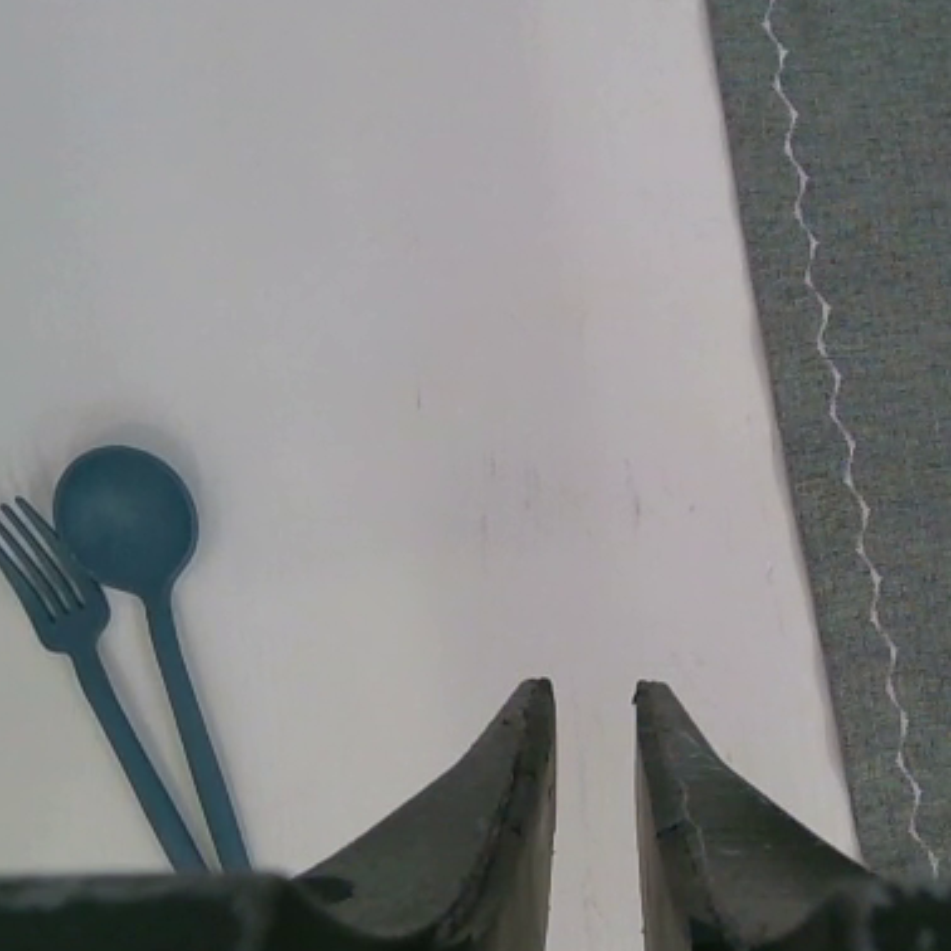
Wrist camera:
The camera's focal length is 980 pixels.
To be level with the fork at (64, 605), the gripper must still advance 108 mm.
The along-axis distance from the fingertips to the blue spoon at (127, 511) works out to 124 mm.
Measured sideways from the fingers, the position of the blue spoon at (127, 511) is 142 mm left.
